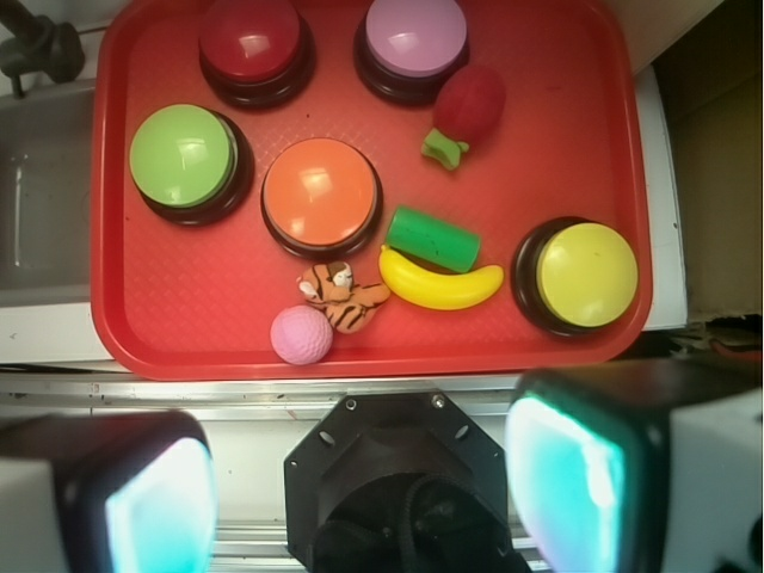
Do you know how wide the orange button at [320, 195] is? 7.9 centimeters
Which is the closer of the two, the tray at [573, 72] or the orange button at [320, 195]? The orange button
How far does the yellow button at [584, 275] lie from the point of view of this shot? 25.9 centimeters
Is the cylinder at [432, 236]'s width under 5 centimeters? Yes
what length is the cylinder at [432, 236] 6.3 centimeters
